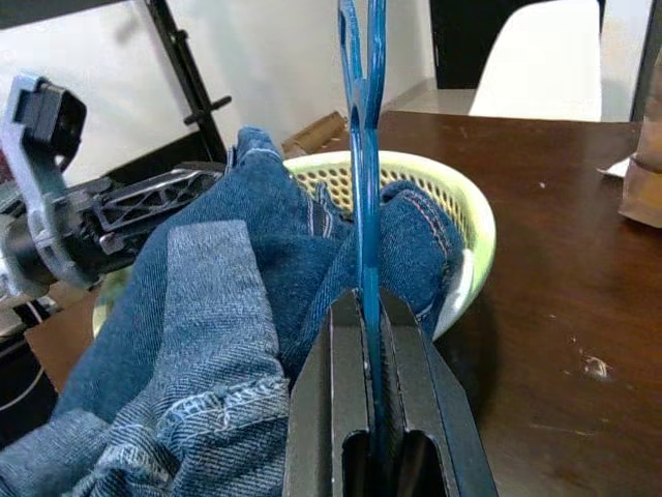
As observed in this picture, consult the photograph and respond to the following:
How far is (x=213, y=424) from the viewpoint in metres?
0.104

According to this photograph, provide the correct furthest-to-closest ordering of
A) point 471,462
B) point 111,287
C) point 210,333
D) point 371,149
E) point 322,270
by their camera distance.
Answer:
1. point 111,287
2. point 322,270
3. point 210,333
4. point 371,149
5. point 471,462

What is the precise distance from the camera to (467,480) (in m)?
0.060

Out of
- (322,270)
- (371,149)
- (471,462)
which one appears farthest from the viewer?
(322,270)

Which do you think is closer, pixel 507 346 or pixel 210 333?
pixel 210 333

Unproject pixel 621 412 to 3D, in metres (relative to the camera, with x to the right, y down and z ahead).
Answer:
(0.171, 0.101, 0.248)

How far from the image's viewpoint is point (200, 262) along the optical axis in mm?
173

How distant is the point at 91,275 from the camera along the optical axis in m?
0.266

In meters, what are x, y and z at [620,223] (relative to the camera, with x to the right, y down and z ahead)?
(0.271, -0.018, 0.393)

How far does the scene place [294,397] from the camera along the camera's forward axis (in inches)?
2.88

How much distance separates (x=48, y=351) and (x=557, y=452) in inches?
17.73

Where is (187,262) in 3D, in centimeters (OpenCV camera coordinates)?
(-6.0, 0.8, 17.5)

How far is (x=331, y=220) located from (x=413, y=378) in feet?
0.621

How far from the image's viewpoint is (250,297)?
0.151 metres

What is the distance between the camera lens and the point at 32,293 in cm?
25.5

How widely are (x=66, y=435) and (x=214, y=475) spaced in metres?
0.079

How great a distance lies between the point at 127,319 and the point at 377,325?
130mm

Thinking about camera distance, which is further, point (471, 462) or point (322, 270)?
point (322, 270)

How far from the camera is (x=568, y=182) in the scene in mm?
471

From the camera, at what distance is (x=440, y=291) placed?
210 mm

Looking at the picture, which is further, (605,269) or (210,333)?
(605,269)

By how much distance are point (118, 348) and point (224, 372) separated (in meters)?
0.083

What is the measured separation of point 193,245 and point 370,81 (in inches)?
4.64
